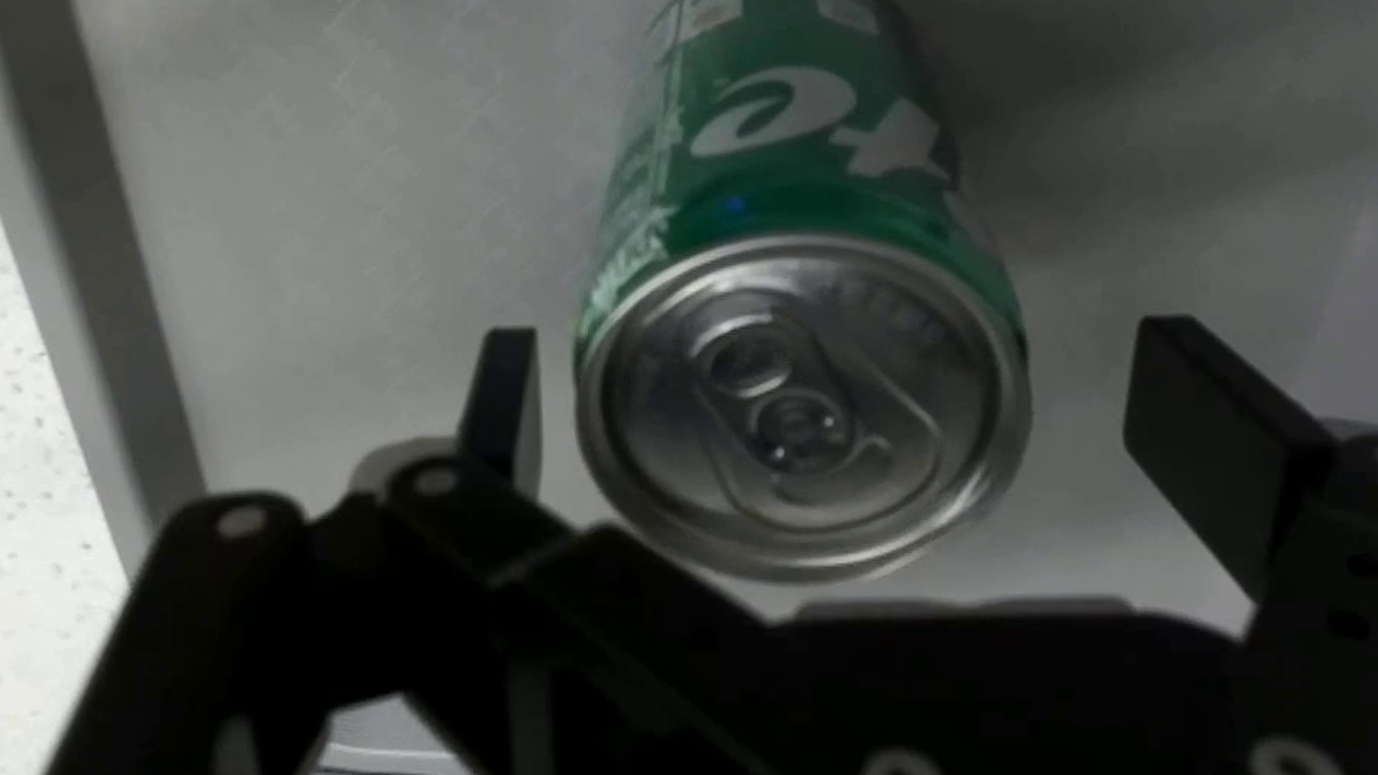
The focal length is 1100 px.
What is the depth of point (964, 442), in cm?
13.2
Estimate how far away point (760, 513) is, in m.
0.139
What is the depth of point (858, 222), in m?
0.122
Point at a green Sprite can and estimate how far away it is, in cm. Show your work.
Location: (795, 347)
Endpoints: (591, 286), (991, 247)
Size in the image = sqrt((991 - 591)**2 + (286 - 247)**2) = 402 px
Actual size ~ 4.8 cm
Distance = focal length * actual size / size in the image = 1100 * 4.8 / 402 = 13.1 cm
